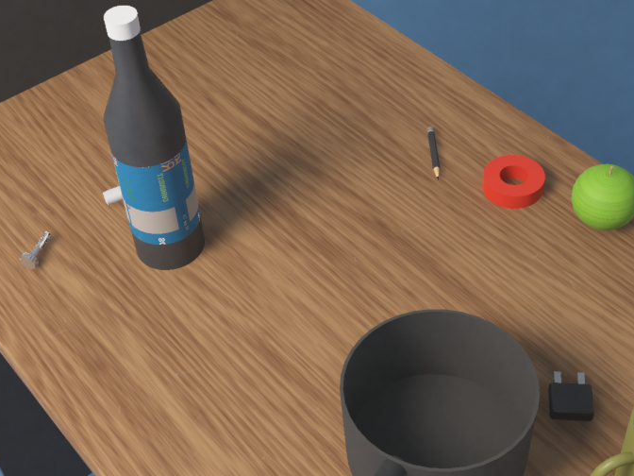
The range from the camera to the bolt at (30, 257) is 117.0 cm.
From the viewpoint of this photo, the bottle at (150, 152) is 105.0 cm away.
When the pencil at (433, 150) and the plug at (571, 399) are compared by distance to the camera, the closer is the plug.
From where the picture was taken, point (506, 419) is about 101.2 cm away.
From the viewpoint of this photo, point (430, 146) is 127.6 cm away.
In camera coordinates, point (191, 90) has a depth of 138.3 cm.
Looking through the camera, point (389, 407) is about 102.8 cm away.
